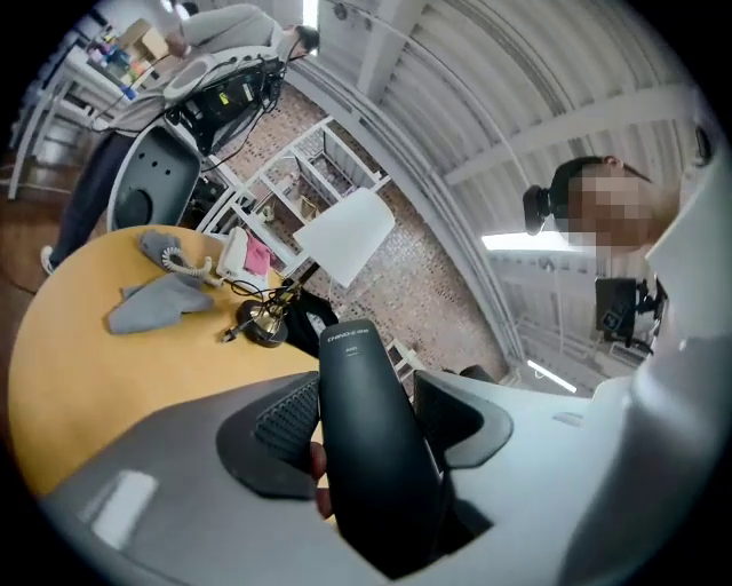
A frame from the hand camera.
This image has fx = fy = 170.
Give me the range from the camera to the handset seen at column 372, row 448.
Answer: Relative to the camera, the handset seen at column 372, row 448 sits at a depth of 0.08m.
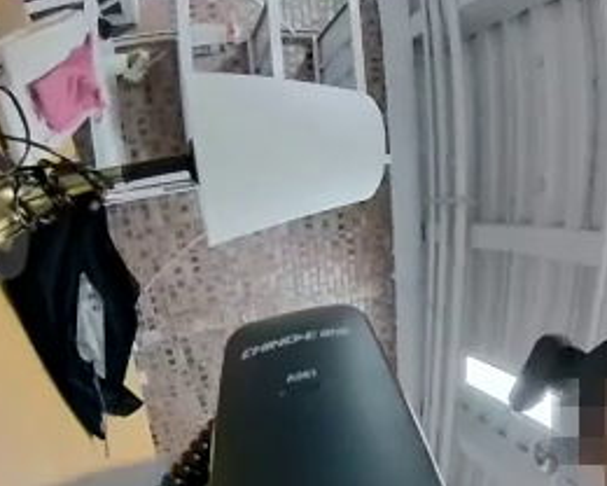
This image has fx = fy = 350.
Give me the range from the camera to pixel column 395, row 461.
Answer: Relative to the camera, pixel column 395, row 461 sits at a depth of 0.08m.
